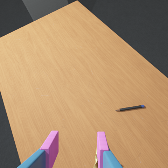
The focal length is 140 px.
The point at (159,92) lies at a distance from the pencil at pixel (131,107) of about 10.5 cm.
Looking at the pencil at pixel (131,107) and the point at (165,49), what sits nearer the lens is the pencil at pixel (131,107).
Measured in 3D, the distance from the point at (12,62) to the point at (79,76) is 31.3 cm.
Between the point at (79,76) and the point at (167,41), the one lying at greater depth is the point at (167,41).
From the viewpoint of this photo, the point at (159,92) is 43.4 cm away.
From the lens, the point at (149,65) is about 48.9 cm away.
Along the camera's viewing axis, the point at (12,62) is 62.0 cm out.
